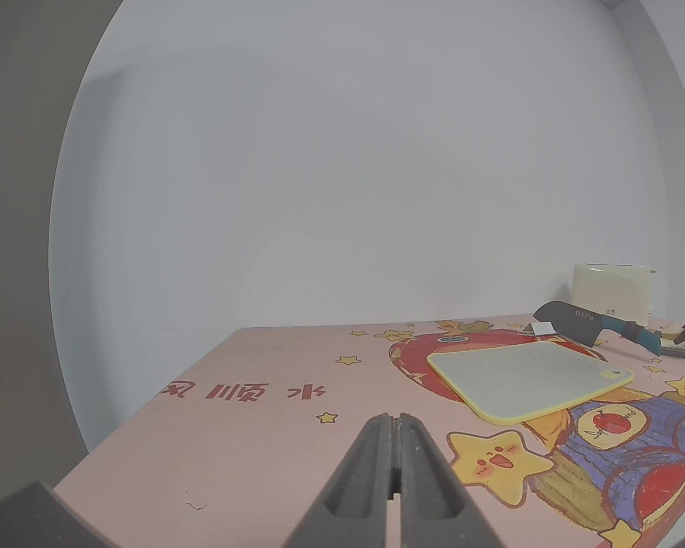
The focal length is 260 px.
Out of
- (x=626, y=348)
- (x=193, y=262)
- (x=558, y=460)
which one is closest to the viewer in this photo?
(x=558, y=460)

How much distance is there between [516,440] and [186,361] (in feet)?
2.379

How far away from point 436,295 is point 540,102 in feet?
2.651

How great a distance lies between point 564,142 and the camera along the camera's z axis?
65.4 centimetres

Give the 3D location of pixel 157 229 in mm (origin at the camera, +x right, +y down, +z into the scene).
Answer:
(-486, -119, 612)

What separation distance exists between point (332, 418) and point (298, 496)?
0.098 meters

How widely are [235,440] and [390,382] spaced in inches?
7.53

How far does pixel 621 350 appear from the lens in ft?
0.919

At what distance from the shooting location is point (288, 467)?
0.538 ft

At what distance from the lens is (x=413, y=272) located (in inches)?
25.48

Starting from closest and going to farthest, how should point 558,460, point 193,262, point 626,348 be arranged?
point 558,460
point 626,348
point 193,262

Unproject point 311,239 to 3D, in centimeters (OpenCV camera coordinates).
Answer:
(-7.6, -8.5, 63.5)

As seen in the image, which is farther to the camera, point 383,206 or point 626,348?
point 383,206

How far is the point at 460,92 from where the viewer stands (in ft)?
2.094

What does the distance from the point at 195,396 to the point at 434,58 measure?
3.271ft

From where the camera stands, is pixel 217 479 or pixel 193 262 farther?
pixel 193 262

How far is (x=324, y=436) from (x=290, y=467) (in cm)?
4.7

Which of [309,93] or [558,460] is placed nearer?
[558,460]

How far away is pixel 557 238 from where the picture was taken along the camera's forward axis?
668 millimetres

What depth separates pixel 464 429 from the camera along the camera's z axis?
18.9 centimetres

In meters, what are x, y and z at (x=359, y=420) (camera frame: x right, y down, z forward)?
(0.013, 0.141, 0.226)

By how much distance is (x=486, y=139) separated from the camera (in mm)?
647

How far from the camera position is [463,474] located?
0.451 feet
